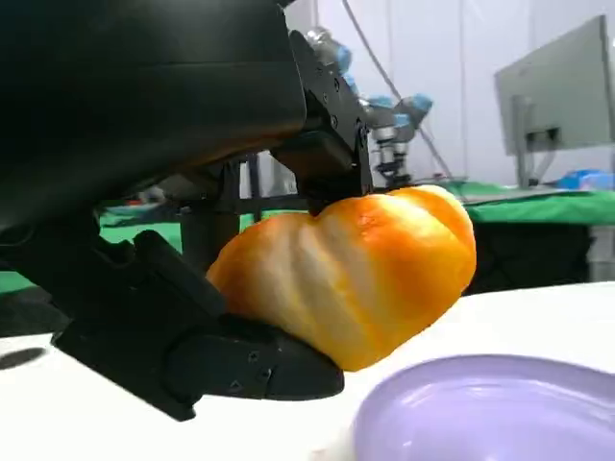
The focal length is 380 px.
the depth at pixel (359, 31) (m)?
about 1.657 m
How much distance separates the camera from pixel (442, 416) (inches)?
about 10.3 in
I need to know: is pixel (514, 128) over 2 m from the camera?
no
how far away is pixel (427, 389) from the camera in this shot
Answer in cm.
about 28.5 cm
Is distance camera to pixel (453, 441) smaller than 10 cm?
no
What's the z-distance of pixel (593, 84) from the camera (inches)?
about 42.0 in
